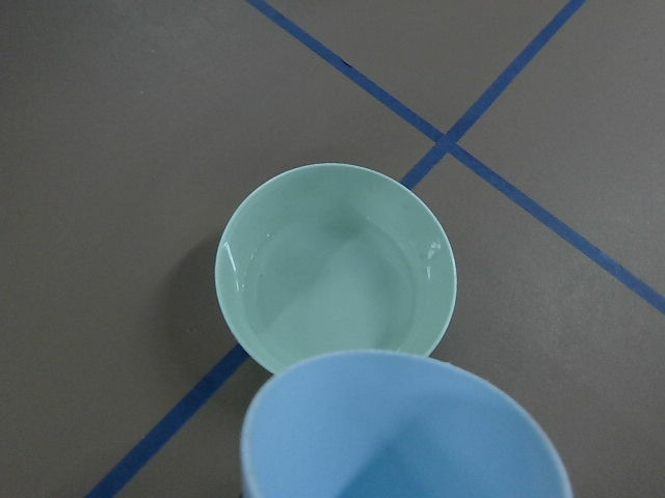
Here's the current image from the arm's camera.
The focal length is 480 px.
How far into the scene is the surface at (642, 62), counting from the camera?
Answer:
15.0 inches
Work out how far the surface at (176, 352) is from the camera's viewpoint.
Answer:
10.2 inches
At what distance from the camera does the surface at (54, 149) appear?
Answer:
11.8 inches
